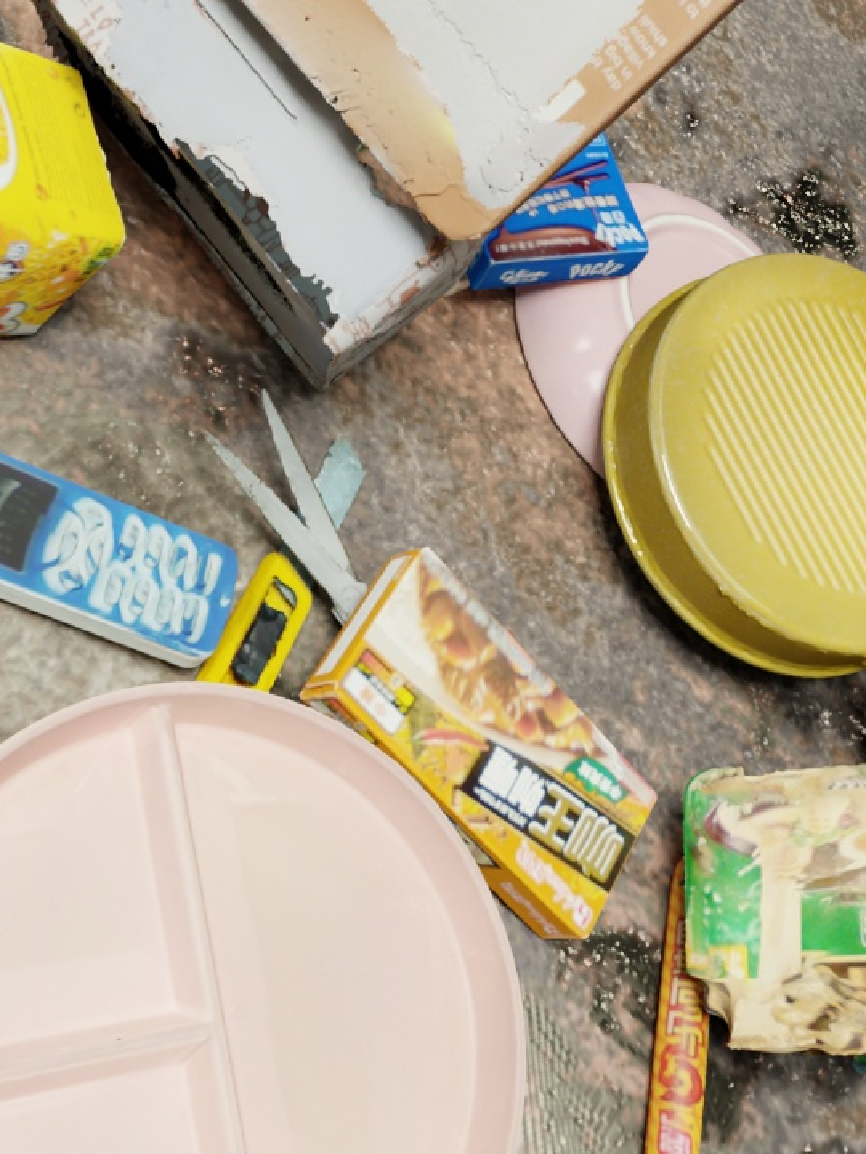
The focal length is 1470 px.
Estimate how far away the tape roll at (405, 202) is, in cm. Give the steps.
Endpoints: (361, 144), (408, 302)
Physical span ≈ 7.7 cm
Apparent span = √((408 - 361)² + (302 - 144)²) = 165 px
Depth = focal length · physical span / apparent span = 1470 · 7.7 / 165 = 68.6 cm
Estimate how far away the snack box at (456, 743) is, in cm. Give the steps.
Endpoints: (349, 615), (614, 882)
Physical span ≈ 14.7 cm
Apparent span = √((614 - 349)² + (882 - 615)²) = 376 px
Depth = focal length · physical span / apparent span = 1470 · 14.7 / 376 = 57.5 cm
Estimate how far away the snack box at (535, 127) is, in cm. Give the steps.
Endpoints: (535, 0), (535, 285)
Physical span ≈ 13.4 cm
Apparent span = 285 - 0 = 285 px
Depth = focal length · physical span / apparent span = 1470 · 13.4 / 285 = 69.1 cm
